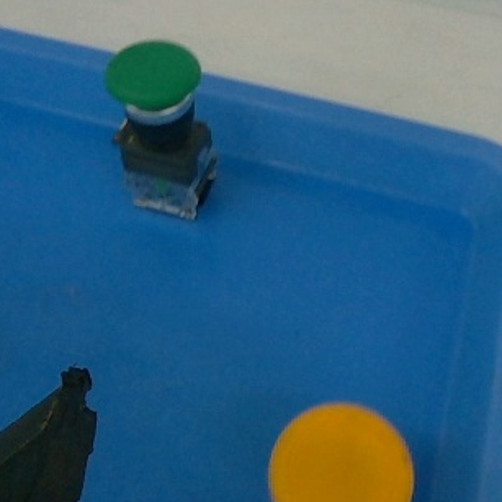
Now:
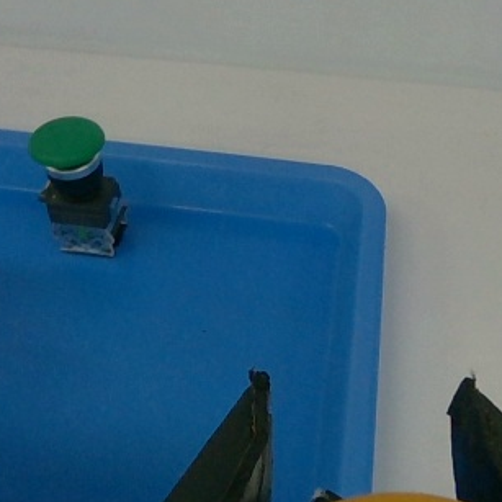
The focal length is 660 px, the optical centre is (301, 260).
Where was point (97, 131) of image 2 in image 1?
[192, 66]
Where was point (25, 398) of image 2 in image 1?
hidden
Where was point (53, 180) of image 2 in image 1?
[131, 122]
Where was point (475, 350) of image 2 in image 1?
out of view
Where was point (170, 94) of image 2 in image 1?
[277, 18]
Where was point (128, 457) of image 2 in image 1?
[193, 488]
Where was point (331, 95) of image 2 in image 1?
[470, 39]
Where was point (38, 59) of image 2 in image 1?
out of view
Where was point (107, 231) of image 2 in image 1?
[190, 189]
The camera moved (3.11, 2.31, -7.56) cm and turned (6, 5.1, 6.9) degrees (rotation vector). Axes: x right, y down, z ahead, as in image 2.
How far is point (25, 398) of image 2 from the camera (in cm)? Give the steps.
Match in image 1: hidden, so can't triangulate
Estimated depth ≈ 32.2 cm
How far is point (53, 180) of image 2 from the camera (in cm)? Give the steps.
Match in image 1: (131, 122)
Lens distortion: small
Without the rotation = (131, 122) rotated by (-6, -5.1, -6.9) degrees = (58, 215)
Disparity in y = 215 - 180 = 35 px
Pixels from centre = 215 - 260 = -45 px
Depth = (focal length × move down - pixels from centre × move ahead) / disparity = (660 × 2.31 - (-45) × (-7.56)) / 35 = (1524.6 - 340.2) / 35 = 1184.4 / 35 = 33.8 cm
